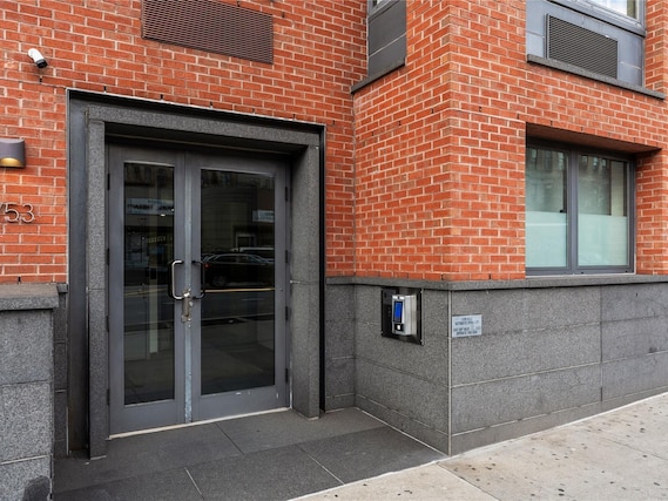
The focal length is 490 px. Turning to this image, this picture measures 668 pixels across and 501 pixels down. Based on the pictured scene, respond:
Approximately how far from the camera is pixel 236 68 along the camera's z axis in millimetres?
4712

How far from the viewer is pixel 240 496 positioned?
3390 mm

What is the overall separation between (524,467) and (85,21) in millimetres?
5077

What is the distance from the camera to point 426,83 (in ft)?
14.6

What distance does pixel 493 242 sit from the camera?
171 inches

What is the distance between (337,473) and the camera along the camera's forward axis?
3734 mm

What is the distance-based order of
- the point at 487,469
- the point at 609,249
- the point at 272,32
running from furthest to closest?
the point at 609,249, the point at 272,32, the point at 487,469

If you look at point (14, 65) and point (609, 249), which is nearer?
point (14, 65)

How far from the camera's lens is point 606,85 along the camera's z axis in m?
5.23

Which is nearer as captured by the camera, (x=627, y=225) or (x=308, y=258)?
(x=308, y=258)

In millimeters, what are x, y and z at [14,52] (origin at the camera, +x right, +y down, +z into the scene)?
(-2513, -1562, 3880)

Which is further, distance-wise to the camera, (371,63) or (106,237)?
(371,63)

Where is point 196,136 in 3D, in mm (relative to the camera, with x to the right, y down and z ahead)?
(-1278, -1060, 4587)

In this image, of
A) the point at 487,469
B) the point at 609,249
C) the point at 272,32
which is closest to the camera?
the point at 487,469

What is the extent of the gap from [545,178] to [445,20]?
207cm

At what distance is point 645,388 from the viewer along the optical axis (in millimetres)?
5457

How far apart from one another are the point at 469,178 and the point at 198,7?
2924 mm

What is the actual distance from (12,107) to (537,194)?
4881 mm

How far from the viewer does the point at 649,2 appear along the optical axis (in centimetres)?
594

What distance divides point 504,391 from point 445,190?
185cm

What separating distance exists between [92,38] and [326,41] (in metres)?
2.26

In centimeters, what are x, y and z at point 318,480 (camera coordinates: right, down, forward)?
(-11, 169, 363)

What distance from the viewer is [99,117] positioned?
4.08 m
